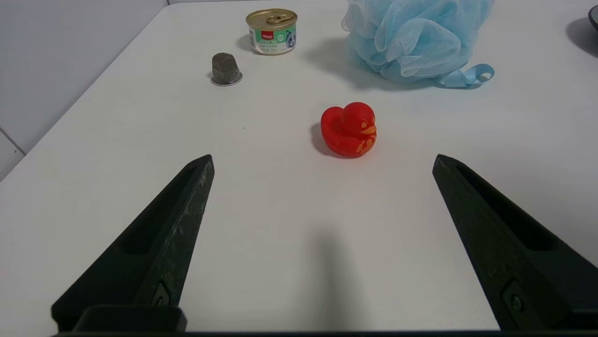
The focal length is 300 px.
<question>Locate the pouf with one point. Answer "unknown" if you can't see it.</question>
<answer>(413, 39)</answer>
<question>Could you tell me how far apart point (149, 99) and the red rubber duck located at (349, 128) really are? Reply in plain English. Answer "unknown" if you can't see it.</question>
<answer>roughly 8.9 in</answer>
